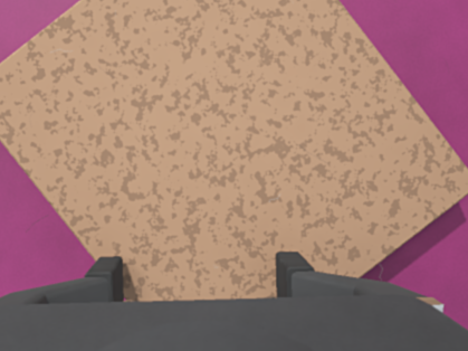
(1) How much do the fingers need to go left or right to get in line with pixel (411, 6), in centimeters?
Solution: right by 9.1
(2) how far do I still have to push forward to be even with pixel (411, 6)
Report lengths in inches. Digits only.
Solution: 1.0
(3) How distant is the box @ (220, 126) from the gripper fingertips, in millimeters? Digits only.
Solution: 58
